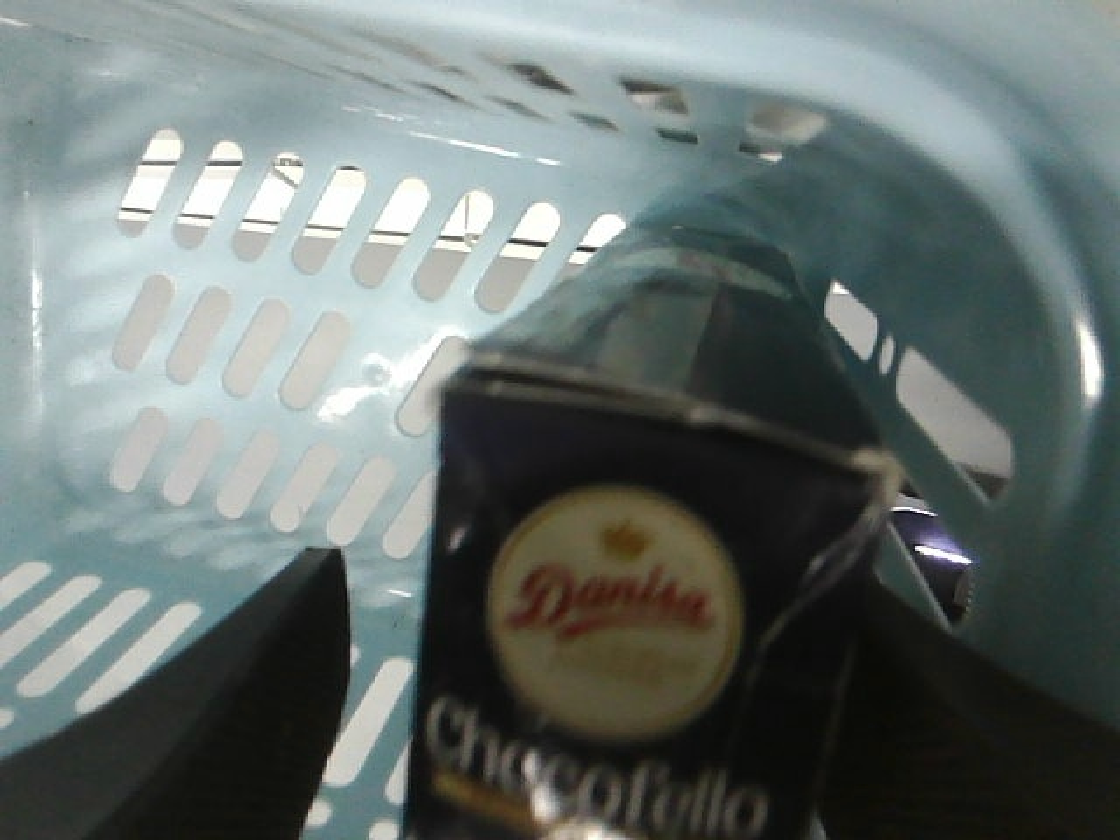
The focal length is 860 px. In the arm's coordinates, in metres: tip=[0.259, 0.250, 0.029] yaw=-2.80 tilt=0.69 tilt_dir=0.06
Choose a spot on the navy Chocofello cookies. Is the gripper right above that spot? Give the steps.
Navy Chocofello cookies: at (613, 613)
Where the gripper would land: (557, 605)
Gap right in the image ≈ 0.029 m
Gap up in the image ≈ 0.018 m
Image right, in the arm's axes = (cos(yaw), sin(yaw)) = (cos(-2.80), sin(-2.80)) = (-0.942, -0.335)
Image up, in the arm's axes = (-sin(yaw), cos(yaw)) = (0.335, -0.942)
Move = gap right × image right + gap up × image up = 0.029 × (-0.942, -0.335) + 0.018 × (0.335, -0.942) = (-0.021, -0.027) m
Goal = tip + move = (0.259, 0.250) + (-0.021, -0.027) = (0.238, 0.223) m
Distance to move = √((-0.021)² + (-0.027)²) = 0.034 m
Lined up (within 0.02 m)? 0.034 ≥ 0.02, so no
